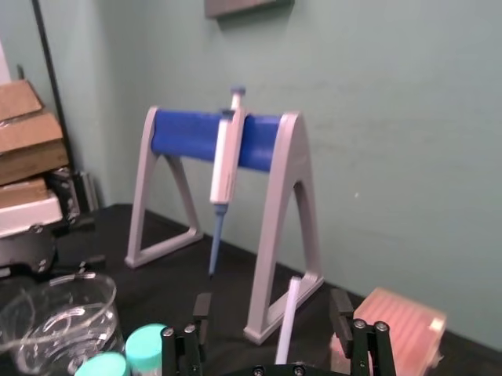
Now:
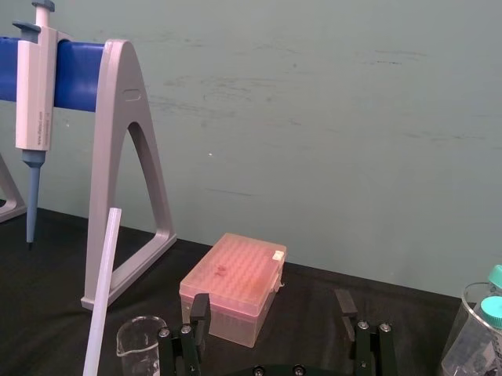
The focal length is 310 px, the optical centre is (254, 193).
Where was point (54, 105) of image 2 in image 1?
[238, 166]
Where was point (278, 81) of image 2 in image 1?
[436, 122]
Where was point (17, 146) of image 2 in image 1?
[211, 199]
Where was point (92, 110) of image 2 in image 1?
[267, 170]
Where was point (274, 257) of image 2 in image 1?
[432, 326]
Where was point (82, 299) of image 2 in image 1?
[245, 329]
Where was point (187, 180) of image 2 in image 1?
[330, 217]
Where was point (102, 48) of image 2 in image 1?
[278, 122]
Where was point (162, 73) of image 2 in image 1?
[314, 117]
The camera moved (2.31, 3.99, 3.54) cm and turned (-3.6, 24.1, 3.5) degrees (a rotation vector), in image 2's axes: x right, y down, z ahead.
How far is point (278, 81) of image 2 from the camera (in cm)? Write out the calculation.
In image 1: (436, 122)
Lens distortion: small
Corrected for the turn = (436, 122) rotated by (3.6, -24.1, -3.5) degrees = (285, 106)
Parallax in y = 106 - 81 = 25 px
Pixels from centre = 106 - 193 = -87 px
Depth = (focal length * move down - pixels from centre * move ahead) / parallax = (310 * 3.99 - (-87) * 3.54) / 25 = (1236.9 - (-307.98)) / 25 = 1544.88 / 25 = 61.8 cm
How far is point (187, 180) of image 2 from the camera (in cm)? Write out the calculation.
In image 1: (330, 217)
Lens distortion: small
Corrected for the turn = (330, 217) rotated by (3.6, -24.1, -3.5) degrees = (198, 196)
Parallax in y = 196 - 180 = 16 px
Pixels from centre = 196 - 193 = 3 px
Depth = (focal length * move down - pixels from centre * move ahead) / parallax = (310 * 3.99 - 3 * 3.54) / 16 = (1236.9 - 10.62) / 16 = 1226.28 / 16 = 76.6 cm
